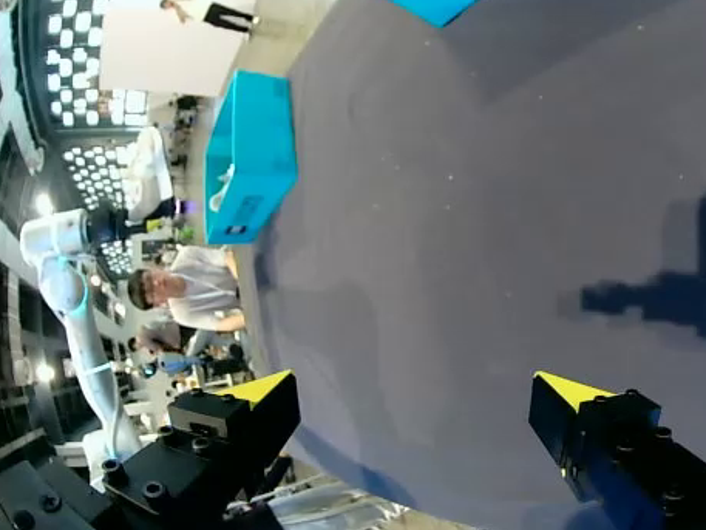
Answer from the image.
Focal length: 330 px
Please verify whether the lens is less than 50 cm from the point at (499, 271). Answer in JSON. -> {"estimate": true}
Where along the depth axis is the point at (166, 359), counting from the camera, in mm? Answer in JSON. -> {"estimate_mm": 3123}
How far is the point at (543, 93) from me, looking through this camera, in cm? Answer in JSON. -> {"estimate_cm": 23}
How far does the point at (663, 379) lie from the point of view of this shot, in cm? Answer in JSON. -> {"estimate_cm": 16}
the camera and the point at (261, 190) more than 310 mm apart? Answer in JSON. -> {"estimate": true}
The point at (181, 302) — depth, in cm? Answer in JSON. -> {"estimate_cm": 160}
